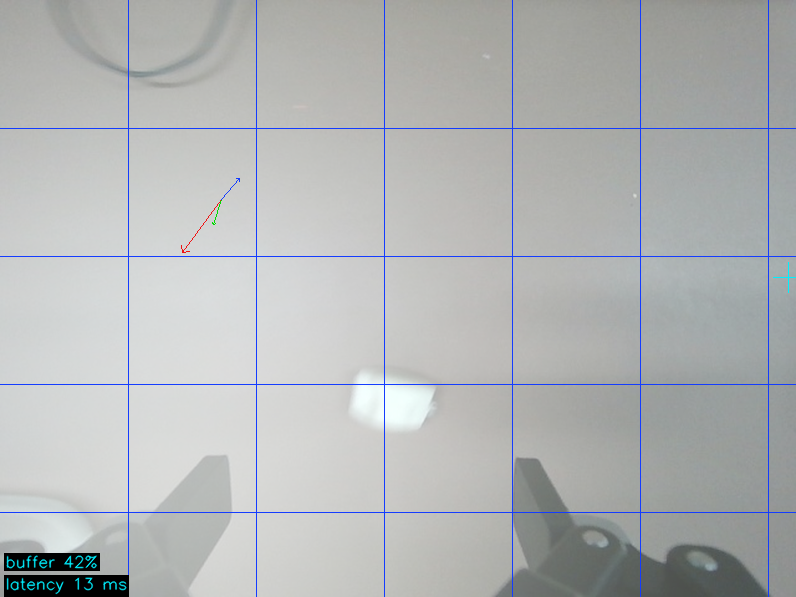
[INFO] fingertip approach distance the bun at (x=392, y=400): 209 mm
